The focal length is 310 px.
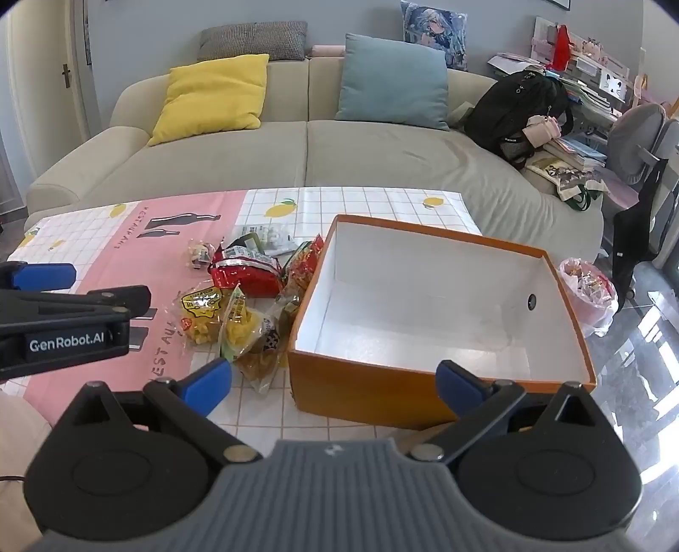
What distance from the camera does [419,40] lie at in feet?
3.587

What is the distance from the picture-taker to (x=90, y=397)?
6.7 centimetres

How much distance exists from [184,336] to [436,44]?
1521mm

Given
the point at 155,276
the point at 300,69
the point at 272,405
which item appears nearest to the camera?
the point at 272,405

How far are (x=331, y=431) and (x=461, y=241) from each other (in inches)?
11.02

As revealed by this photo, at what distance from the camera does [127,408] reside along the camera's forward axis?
0.239ft

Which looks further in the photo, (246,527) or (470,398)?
(470,398)

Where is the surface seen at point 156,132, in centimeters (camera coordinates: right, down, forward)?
(-68.8, -59.4, 98.3)

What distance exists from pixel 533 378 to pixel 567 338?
87 mm

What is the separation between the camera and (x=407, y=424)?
1.000ft

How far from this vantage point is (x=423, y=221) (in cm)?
61.7

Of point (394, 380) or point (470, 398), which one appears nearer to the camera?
point (470, 398)

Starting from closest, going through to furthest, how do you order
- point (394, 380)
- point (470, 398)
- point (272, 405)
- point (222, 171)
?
point (470, 398), point (394, 380), point (272, 405), point (222, 171)

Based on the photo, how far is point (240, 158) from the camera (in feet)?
2.749

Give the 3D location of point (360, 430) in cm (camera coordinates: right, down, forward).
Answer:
(2.7, 15.2, 31.2)

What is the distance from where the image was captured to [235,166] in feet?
2.634

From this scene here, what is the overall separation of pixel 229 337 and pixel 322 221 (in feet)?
1.141

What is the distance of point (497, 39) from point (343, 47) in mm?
822

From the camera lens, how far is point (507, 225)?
808mm

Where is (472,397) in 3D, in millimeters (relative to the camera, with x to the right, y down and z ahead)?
(47, 38, 96)

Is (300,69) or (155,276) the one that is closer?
(155,276)

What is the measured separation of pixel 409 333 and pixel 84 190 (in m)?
1.064

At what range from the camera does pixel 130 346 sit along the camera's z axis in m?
0.375
